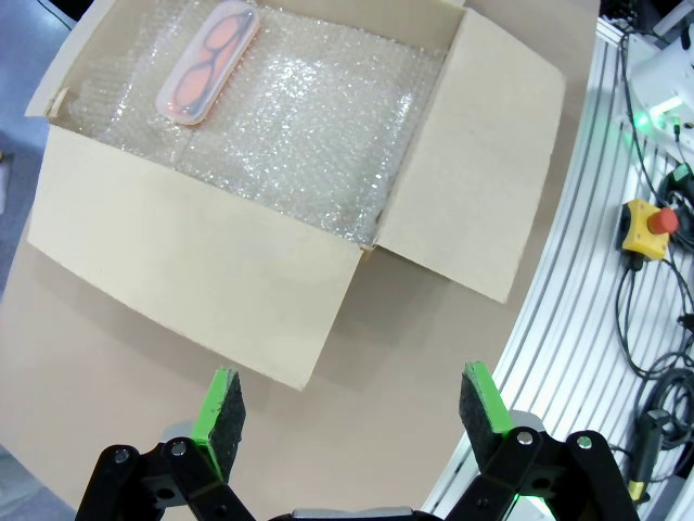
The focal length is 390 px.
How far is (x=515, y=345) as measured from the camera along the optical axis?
0.517m

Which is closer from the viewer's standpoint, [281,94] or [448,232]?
[448,232]

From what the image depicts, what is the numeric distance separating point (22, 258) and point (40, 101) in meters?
0.213

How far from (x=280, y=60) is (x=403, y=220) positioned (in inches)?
10.12

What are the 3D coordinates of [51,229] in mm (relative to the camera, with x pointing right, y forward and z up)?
(-301, 320, 37)

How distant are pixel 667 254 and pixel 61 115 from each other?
0.909 m

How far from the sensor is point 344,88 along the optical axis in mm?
392

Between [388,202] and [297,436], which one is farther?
[297,436]

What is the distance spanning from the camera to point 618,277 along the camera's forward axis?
0.528 m

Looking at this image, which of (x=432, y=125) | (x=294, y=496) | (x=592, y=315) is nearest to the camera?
(x=432, y=125)

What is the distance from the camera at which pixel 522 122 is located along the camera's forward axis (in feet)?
1.005

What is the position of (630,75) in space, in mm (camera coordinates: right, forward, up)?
(536, 539, 360)

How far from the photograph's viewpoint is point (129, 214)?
1.001 feet

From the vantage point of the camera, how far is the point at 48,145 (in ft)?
1.002

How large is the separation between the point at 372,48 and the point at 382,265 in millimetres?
245

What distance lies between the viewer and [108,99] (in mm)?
365

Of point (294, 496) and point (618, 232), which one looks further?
point (618, 232)

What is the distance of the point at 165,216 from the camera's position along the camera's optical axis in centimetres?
30.2

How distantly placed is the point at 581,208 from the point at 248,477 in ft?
1.936

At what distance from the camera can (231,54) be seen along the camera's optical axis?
0.372 metres

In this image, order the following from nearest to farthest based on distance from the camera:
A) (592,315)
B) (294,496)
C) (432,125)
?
(432,125), (294,496), (592,315)

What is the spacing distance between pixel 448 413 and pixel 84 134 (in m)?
0.495

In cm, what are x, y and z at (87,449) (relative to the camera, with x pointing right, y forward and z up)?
(-32.0, 37.3, -22.6)
